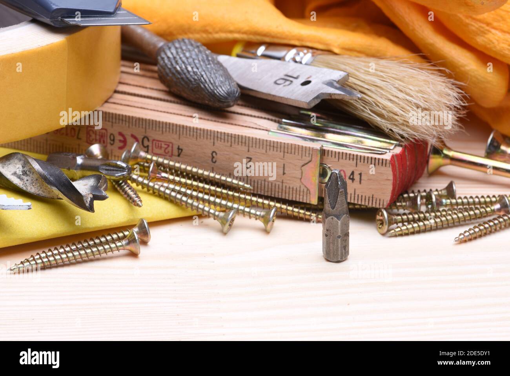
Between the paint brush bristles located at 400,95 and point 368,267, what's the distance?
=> around 0.060 m
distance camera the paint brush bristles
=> around 0.291 m
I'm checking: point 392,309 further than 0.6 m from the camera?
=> no
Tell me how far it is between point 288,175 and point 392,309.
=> around 0.060 m
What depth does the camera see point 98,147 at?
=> around 0.294 m
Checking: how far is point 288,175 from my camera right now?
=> around 0.287 m
